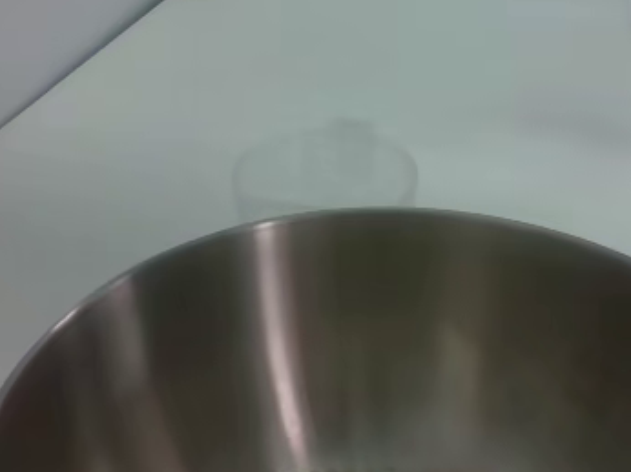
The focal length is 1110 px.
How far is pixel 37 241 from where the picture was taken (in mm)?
522

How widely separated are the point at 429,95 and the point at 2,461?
1.385 feet

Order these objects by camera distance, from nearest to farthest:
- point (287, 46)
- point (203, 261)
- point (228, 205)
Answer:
point (203, 261) → point (228, 205) → point (287, 46)

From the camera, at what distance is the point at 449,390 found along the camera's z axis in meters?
0.378

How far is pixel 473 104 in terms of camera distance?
627 millimetres

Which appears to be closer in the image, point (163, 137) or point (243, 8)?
point (163, 137)

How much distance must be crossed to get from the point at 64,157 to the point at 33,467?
331 millimetres

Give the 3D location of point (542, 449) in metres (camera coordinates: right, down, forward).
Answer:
(0.073, 0.069, 0.368)

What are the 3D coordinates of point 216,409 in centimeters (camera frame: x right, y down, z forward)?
(-3.1, 5.5, 35.2)

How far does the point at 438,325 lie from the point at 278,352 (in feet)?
0.179

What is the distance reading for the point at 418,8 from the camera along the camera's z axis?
2.436 ft

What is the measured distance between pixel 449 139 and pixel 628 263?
26.2cm

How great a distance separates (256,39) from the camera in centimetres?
70.9

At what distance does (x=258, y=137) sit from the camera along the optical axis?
60.2 cm

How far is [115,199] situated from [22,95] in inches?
4.85

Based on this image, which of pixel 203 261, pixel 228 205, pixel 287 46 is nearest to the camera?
pixel 203 261

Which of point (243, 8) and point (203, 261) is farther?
point (243, 8)

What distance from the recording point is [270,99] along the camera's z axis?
638 millimetres

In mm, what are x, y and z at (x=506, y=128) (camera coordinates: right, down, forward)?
(103, -58, 604)

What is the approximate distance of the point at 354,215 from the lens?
14.28 inches

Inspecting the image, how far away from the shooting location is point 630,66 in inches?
26.06

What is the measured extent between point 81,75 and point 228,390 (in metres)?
0.366

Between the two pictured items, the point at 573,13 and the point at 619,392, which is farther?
the point at 573,13
